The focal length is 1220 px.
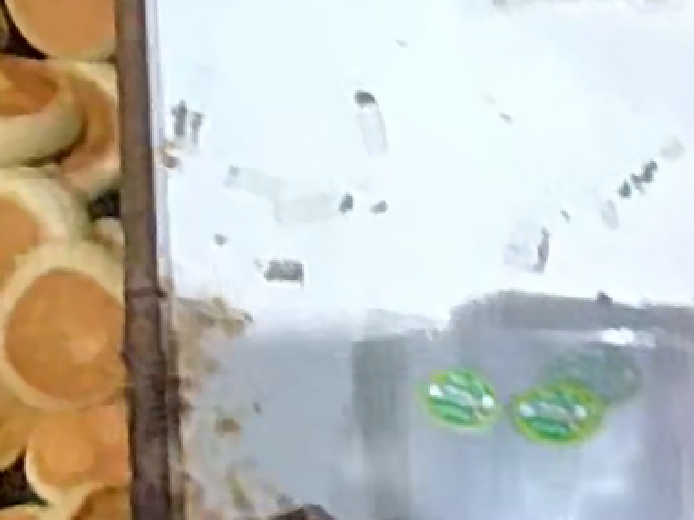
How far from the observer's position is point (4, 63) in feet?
2.663

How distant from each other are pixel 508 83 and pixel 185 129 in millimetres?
188

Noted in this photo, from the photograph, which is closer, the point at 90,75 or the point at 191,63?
the point at 191,63

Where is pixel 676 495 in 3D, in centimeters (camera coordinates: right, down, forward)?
(16.9, 12.1, 61.0)

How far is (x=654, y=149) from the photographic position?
67.8 cm

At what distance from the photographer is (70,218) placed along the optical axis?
81.9cm

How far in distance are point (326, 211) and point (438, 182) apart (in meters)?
0.065

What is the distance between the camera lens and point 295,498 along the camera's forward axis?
0.649m

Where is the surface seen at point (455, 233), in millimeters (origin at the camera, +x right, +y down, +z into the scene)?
(61, -15, 680)

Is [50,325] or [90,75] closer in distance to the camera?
[50,325]

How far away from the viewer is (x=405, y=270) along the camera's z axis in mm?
678

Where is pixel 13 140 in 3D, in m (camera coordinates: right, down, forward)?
(-0.211, -0.077, 0.814)

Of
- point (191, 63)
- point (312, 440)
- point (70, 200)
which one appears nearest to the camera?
point (312, 440)

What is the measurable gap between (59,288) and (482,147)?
273mm

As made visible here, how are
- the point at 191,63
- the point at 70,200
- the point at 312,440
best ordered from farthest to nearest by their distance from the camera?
the point at 70,200 → the point at 191,63 → the point at 312,440

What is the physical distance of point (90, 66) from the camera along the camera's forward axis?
0.849m

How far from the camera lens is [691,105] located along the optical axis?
681mm

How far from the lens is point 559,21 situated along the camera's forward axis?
708 millimetres

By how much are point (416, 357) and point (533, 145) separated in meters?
0.140

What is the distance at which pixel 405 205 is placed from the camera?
690 millimetres

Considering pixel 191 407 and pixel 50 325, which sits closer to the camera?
pixel 191 407

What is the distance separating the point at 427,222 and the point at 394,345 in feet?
0.238

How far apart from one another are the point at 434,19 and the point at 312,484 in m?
0.278
